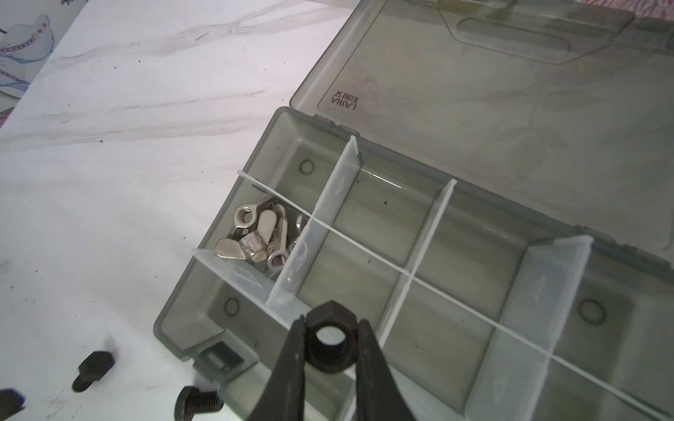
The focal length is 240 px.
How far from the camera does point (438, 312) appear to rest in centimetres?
18.0

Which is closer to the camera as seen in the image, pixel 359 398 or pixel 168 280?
pixel 359 398

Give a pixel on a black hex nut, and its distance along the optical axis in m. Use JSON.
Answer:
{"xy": [330, 360], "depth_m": 0.090}

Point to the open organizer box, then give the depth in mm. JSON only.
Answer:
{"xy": [172, 316], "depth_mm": 188}

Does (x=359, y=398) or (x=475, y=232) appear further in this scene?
(x=475, y=232)

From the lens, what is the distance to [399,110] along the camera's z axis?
22.7cm

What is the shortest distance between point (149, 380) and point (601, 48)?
0.49 meters

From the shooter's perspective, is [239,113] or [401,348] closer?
[401,348]

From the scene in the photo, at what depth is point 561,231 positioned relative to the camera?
0.459 ft

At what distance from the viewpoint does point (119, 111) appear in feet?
1.03

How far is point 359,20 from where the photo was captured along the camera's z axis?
0.835 ft

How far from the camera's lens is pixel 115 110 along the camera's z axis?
0.32m

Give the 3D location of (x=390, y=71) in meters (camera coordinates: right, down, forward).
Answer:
(0.064, -0.121, 0.239)

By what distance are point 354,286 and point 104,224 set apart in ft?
0.97

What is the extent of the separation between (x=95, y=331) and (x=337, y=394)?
0.26 meters

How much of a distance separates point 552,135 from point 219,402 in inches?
13.49

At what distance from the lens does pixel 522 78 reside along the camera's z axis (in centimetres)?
21.2

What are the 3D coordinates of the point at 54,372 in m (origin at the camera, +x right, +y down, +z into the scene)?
(-0.282, 0.169, 0.243)

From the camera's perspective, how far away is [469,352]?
0.17 metres
